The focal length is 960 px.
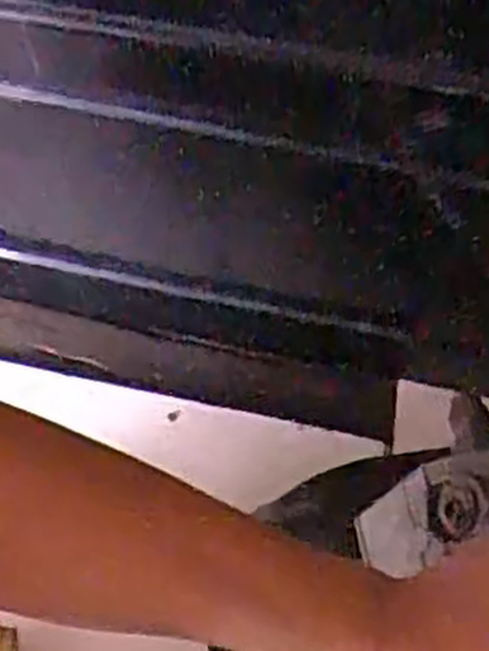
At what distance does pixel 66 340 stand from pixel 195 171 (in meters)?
0.245

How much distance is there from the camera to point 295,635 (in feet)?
1.336

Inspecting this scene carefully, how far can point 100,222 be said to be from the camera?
0.778 m

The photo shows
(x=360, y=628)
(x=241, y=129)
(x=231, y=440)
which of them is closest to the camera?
(x=360, y=628)

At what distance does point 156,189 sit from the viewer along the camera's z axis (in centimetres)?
72.9

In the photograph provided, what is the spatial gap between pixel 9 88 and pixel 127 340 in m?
0.276

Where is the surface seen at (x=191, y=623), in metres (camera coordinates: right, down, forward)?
(-0.023, 0.129, 0.410)

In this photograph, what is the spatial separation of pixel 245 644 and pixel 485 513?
0.135m

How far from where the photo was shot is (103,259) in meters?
0.811

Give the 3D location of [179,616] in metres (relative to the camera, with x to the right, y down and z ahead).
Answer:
(-0.028, 0.126, 0.411)

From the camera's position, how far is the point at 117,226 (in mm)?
779

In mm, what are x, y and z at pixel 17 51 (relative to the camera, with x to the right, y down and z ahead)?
(-149, -180, 626)

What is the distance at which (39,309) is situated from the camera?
34.10 inches

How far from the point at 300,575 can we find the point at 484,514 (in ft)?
0.336

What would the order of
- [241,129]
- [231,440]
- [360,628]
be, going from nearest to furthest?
[360,628], [241,129], [231,440]

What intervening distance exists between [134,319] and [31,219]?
0.129 metres

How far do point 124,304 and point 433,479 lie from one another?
419 millimetres

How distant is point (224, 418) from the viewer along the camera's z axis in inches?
32.34

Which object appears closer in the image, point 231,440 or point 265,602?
point 265,602

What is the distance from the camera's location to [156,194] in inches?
28.91

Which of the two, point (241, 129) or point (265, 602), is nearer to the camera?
point (265, 602)

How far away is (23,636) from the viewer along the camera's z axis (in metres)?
0.676
